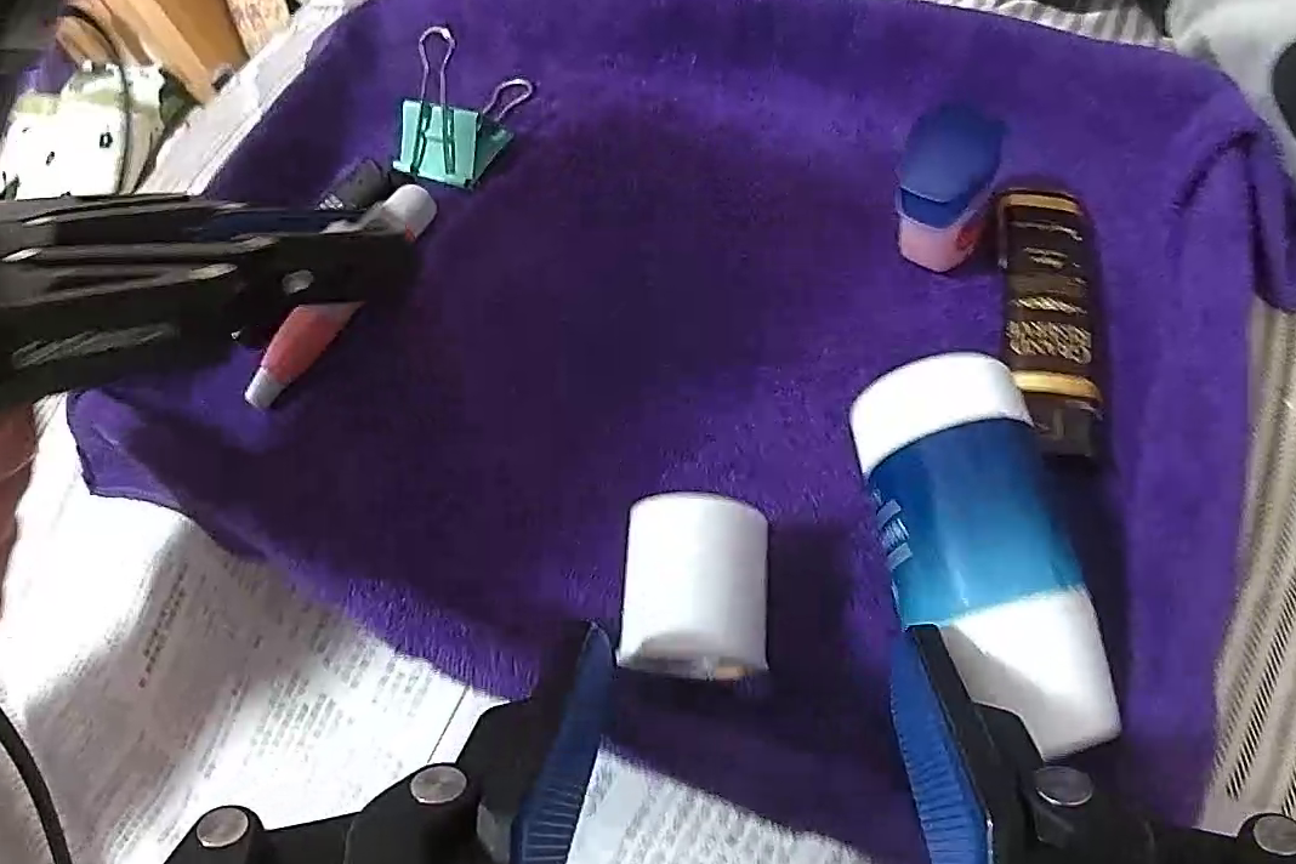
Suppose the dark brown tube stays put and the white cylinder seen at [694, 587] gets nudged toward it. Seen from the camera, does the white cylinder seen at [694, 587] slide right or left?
Right
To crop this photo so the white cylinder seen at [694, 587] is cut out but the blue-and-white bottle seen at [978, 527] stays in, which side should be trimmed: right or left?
Left
